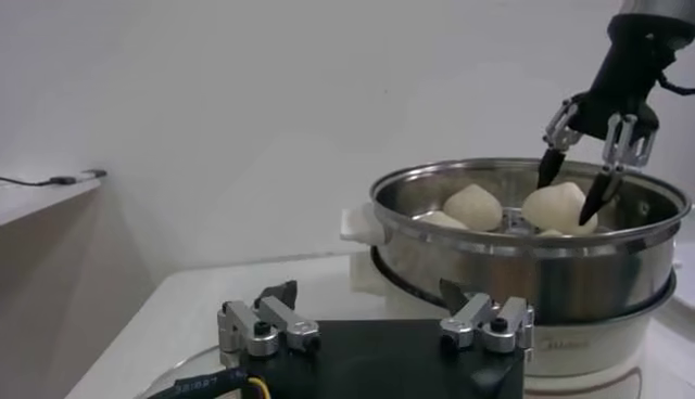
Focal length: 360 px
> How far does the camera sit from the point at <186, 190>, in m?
Approximately 0.693 meters
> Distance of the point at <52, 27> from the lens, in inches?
Approximately 23.4 inches
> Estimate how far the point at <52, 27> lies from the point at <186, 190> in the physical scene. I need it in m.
Approximately 0.339 meters
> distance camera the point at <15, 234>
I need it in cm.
Approximately 69.1 centimeters
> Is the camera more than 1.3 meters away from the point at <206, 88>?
No
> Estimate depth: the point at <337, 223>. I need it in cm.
Approximately 73.6 centimeters
